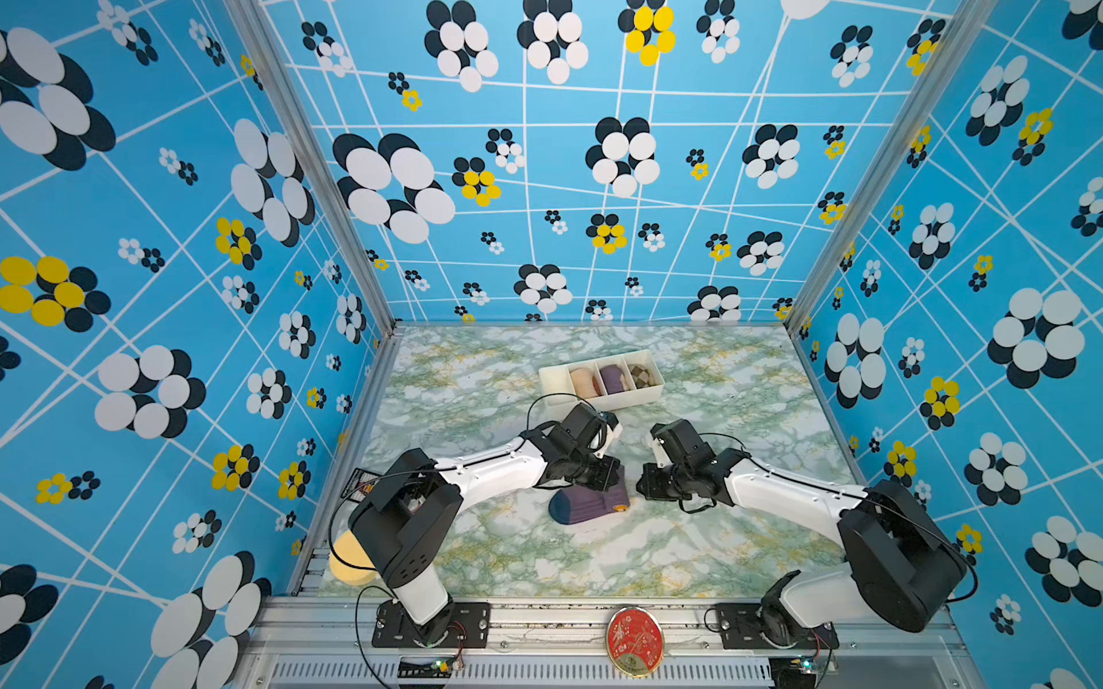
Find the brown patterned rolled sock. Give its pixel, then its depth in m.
(640, 374), 1.048 m
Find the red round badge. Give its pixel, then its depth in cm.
(635, 641), 70.5 cm
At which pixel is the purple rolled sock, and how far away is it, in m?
(611, 374), 1.050 m
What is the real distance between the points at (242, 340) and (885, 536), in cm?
94.7
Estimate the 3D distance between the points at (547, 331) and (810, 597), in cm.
84.5
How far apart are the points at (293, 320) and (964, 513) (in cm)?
129.4
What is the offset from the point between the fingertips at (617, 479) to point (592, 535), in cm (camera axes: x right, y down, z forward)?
-5.3, 11.1, -0.4
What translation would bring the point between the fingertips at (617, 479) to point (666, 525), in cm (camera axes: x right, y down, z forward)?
10.1, 9.6, 1.0
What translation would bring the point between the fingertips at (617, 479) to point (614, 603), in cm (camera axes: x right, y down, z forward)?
-1.5, 21.5, -6.3
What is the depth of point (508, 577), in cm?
80.8
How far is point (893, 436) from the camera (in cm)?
89.5
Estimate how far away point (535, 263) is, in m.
1.12
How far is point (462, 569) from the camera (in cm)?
81.7
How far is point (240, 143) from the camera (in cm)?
69.9
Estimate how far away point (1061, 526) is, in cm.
59.0
